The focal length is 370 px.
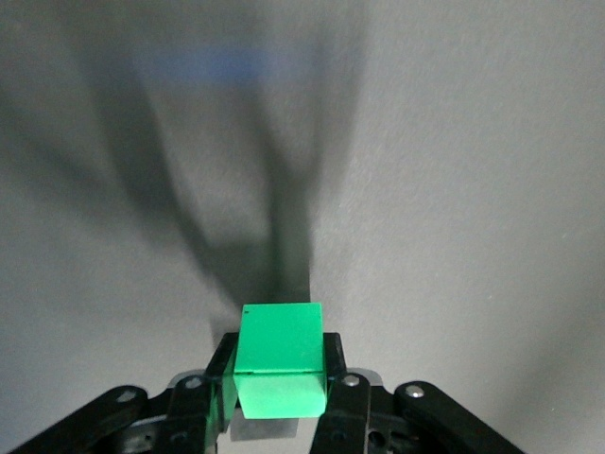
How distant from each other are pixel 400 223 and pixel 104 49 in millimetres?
126

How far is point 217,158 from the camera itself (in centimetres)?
13.4

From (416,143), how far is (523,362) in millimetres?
191

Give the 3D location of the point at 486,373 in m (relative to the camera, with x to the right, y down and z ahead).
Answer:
(0.123, 0.096, 0.247)

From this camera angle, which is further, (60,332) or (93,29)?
(60,332)

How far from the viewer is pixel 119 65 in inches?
4.43

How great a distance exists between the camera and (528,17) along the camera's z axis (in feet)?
0.382

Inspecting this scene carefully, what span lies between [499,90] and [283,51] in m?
0.078

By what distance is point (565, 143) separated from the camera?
0.146 m

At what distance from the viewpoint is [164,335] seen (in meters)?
0.189

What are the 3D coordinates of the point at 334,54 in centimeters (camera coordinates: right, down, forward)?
(0.9, -5.7, 11.7)

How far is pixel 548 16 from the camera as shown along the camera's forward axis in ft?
0.384

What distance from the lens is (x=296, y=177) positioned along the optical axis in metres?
0.142

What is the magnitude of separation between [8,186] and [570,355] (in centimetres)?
32.3

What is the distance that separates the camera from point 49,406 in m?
0.216

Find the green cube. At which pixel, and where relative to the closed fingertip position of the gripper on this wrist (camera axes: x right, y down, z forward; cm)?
(279,357), offset (0.0, -1.4, -2.5)

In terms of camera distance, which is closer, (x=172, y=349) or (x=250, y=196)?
(x=250, y=196)

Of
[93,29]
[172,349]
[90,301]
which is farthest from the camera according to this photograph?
[172,349]
